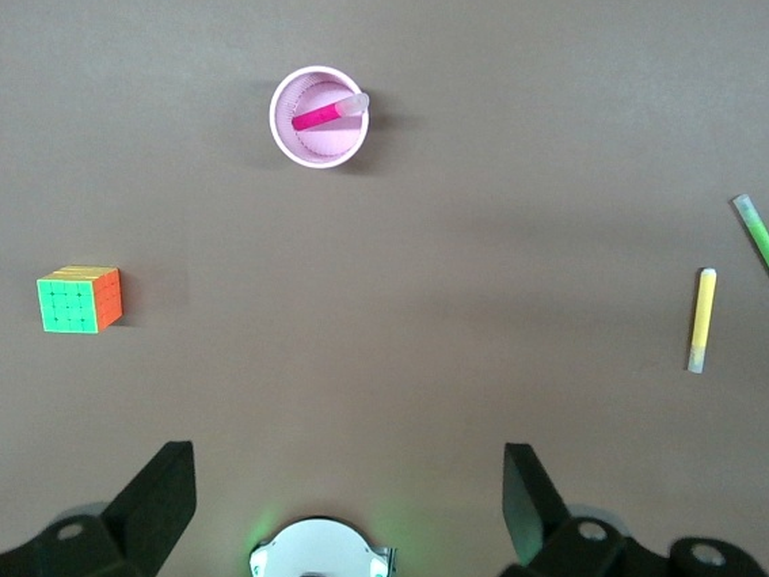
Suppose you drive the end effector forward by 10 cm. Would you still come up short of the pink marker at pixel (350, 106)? yes
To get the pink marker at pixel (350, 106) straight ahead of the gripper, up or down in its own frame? up
